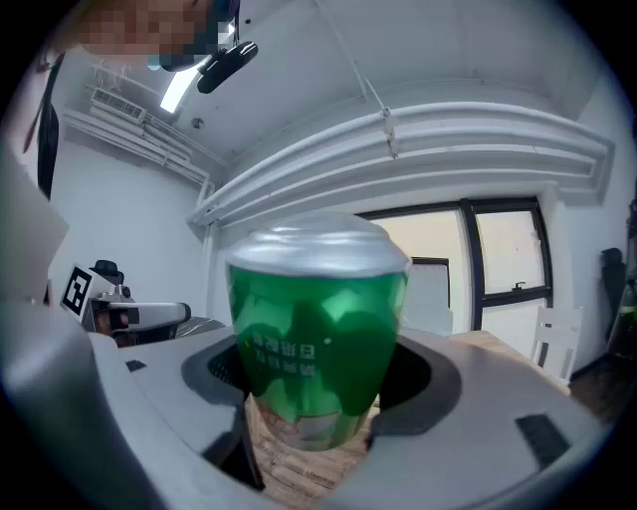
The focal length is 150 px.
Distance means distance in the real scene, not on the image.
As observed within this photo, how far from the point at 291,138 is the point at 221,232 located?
186.3cm

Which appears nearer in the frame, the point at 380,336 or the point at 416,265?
the point at 380,336

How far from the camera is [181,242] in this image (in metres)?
1.890

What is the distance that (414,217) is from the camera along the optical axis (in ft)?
4.165

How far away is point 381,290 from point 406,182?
4.352 feet

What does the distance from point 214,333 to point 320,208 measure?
1402mm

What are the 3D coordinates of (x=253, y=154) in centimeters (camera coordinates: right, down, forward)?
(-106.3, -154.7, 203.4)

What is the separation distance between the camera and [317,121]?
1532mm

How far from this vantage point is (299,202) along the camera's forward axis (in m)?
1.548

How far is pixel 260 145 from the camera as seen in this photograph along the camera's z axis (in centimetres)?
200.0

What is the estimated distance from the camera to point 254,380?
0.221ft

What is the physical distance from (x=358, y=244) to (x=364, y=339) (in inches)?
1.70

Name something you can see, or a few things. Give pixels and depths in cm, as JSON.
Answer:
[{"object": "can", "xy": [317, 339], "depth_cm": 5.6}]

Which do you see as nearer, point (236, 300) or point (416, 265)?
point (236, 300)

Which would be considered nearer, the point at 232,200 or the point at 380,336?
the point at 380,336

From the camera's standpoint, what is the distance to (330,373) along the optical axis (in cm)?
5.8

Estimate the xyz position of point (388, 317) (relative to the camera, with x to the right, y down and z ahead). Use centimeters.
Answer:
(3.3, 3.1, 6.5)

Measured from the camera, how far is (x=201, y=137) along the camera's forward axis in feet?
5.662
